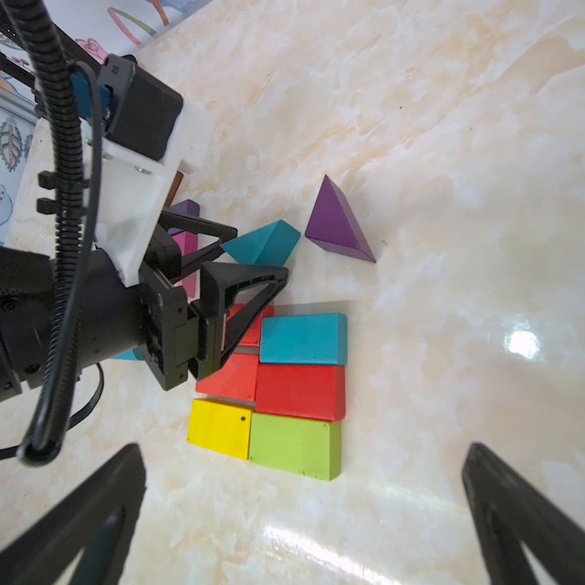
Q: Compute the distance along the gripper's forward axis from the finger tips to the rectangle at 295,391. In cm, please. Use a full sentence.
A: Moving straight along its axis, the tool tip reaches the level of the rectangle at 295,391 after 9.7 cm.
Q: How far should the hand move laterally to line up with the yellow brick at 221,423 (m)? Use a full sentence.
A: I need to move sideways to line up with the yellow brick at 221,423, and the move is 0.060 m to the left.
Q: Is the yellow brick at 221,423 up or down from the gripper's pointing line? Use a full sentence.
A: In the gripper's own frame, pointing straight at the yellow brick at 221,423 requires the gripper to move down.
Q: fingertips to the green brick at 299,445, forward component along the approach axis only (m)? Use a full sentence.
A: The approach-axis offset between the TCP and the green brick at 299,445 is 0.075 m.
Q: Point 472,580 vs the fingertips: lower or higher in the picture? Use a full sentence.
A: Point 472,580 is lower in the picture.
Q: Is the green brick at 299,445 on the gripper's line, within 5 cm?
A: No.
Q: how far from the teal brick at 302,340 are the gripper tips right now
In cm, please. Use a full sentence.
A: Measured from the fingertips, the teal brick at 302,340 is 12.2 cm away.
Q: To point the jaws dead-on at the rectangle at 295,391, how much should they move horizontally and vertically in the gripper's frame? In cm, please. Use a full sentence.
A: The alignment correction needed for the rectangle at 295,391 in the end effector's frame is 0.6 cm to the left and 6.6 cm down.
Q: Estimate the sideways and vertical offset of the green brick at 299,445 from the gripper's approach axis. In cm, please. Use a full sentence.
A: Aligning the claw with the green brick at 299,445 in the gripper's frame takes 0.3 cm to the left and 8.7 cm down.
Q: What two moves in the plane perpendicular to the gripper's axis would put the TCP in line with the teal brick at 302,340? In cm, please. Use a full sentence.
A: In gripper coordinates, pointing the fingers straight at the teal brick at 302,340 calls for a shift of 0.2 cm to the left and 4.1 cm down.
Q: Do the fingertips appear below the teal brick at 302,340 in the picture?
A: Yes.
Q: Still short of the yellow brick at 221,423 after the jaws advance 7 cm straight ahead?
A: Yes.
